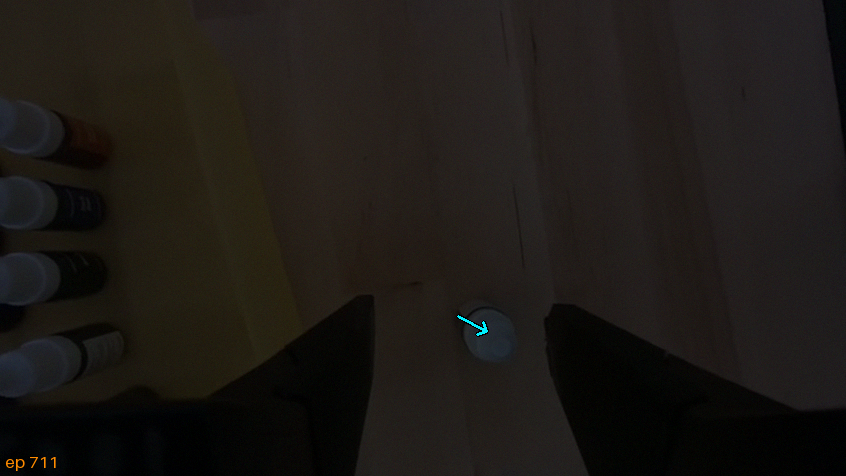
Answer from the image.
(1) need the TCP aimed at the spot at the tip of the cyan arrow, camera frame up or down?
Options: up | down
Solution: down
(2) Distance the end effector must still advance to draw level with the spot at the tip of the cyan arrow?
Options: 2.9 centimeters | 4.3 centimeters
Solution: 2.9 centimeters
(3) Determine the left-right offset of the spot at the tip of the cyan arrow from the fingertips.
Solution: 1.0 centimeters to the right
